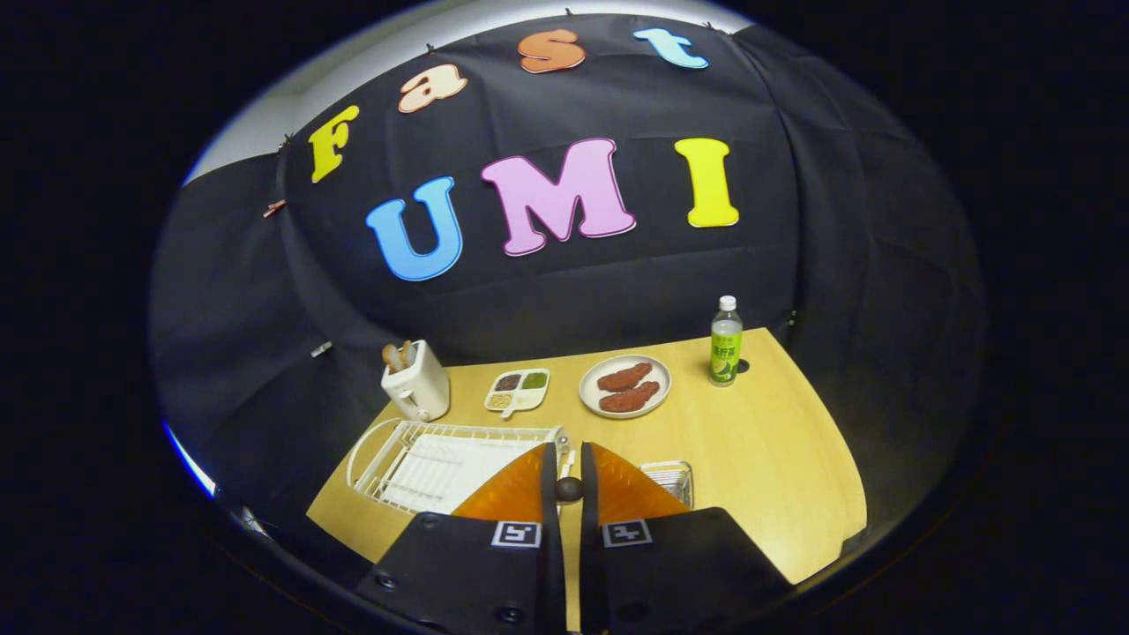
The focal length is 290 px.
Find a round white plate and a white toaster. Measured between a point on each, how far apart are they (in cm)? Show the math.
Round white plate: at (657, 377), depth ≈ 61.4 cm
White toaster: at (416, 385), depth ≈ 59.6 cm
Difference in the image plane ≈ 55.3 cm
Depth difference = 61.4 − 59.6 = 1.8 cm
Straight-line distance = √(difference in the image plane² + depth difference²) = √(55.3² + 1.8²) = 55.3 cm
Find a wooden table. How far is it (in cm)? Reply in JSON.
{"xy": [777, 440], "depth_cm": 37.4}
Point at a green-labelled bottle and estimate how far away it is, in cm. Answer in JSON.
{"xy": [726, 344], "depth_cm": 48.7}
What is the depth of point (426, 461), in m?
0.51
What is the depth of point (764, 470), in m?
0.33
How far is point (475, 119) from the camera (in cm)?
54.4
